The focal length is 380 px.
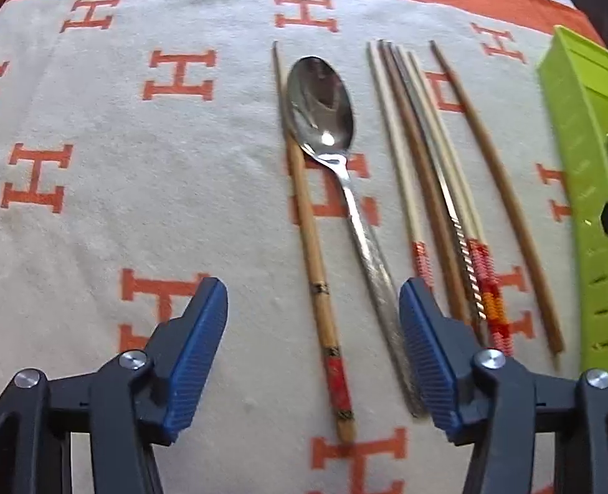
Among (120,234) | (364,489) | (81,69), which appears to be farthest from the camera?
(81,69)

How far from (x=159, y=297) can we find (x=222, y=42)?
172mm

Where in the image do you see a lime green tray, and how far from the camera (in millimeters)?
(579, 175), 212 millimeters

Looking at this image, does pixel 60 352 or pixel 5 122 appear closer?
pixel 60 352

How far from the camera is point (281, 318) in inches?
7.10

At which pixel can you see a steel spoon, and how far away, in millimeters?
(325, 113), 200 millimeters

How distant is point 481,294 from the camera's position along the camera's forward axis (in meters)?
0.191

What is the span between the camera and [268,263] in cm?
18.8

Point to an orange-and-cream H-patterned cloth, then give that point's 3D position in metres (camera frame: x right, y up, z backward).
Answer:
(76, 175), at (-0.129, 0.035, -0.187)

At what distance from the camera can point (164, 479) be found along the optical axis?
0.148 metres

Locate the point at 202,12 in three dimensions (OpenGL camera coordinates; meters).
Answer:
(-0.077, 0.170, -0.237)

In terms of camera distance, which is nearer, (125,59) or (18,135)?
(18,135)

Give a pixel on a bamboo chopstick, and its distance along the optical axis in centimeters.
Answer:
(313, 250), 19.0 centimeters

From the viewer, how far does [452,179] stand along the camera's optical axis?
211 mm

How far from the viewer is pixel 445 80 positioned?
243 millimetres

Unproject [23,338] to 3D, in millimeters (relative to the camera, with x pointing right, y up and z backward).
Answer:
(-144, -55, -157)

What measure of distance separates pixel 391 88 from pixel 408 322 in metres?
0.178

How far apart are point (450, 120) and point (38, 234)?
26.3 cm

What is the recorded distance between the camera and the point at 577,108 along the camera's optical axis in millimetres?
210

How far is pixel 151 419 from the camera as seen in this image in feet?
0.230

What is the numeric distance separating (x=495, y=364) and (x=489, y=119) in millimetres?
216
